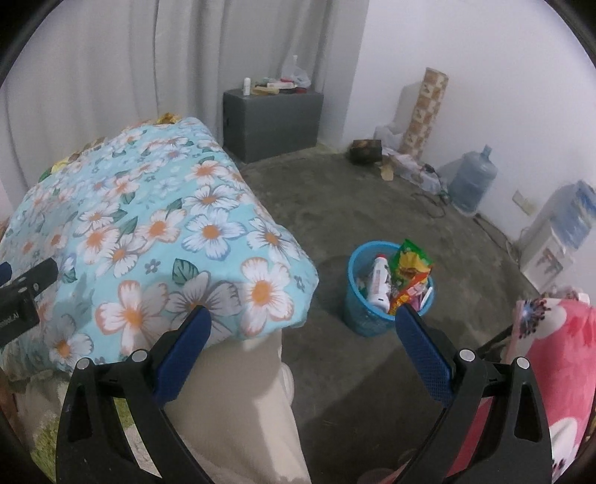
> Is the white bottle located at (379, 285) in front of the grey cabinet located at (272, 119), as seen from the camera? Return a boolean.
True
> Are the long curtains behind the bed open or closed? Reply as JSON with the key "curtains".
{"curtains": "closed"}
> Are the camera and the surface at (358, 68) more than 0.7 m apart? Return a boolean.
True
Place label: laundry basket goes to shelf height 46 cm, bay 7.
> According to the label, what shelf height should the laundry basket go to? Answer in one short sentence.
The laundry basket should go to a shelf height of 46 cm.
> How far away from the viewer does the patterned roll located at (425, 112) sit?
About 1.176 m.
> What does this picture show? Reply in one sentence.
It shows a bedroom with a flower-patterned bed, a blue bin full of items on a bare grey floor, a grey cabinet by the curtains, and various things along a white wall, with black and blue gripper fingers in front.
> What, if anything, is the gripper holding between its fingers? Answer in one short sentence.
The gripper isn't holding anything.
